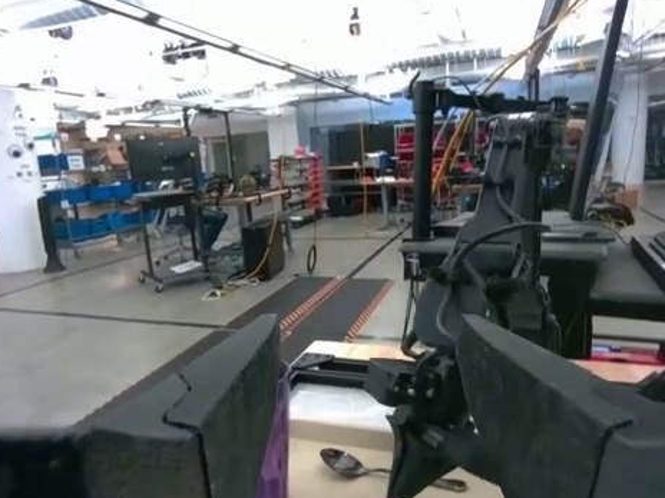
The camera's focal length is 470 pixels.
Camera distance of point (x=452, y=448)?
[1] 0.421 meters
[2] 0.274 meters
[1] 0.421 meters
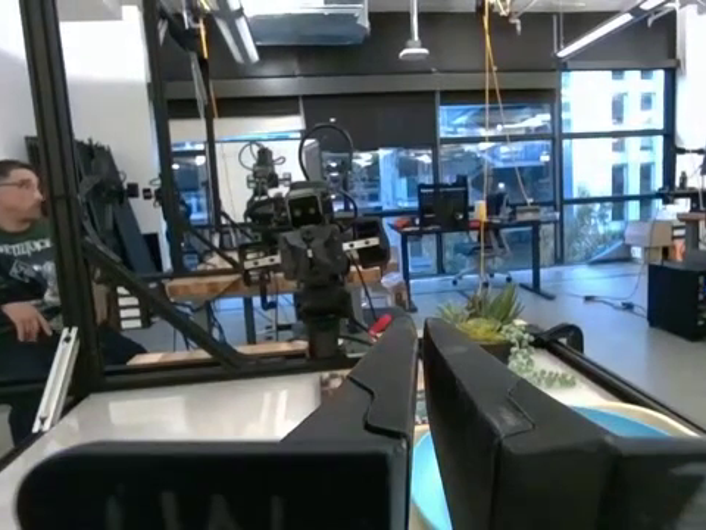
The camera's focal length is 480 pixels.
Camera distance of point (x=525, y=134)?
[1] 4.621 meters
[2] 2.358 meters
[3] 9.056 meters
[1] 4.621 meters
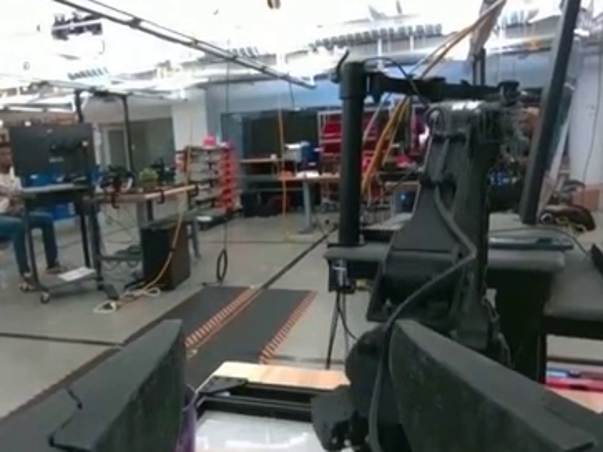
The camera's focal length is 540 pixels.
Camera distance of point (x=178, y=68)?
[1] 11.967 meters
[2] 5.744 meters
[2] 5.744 meters
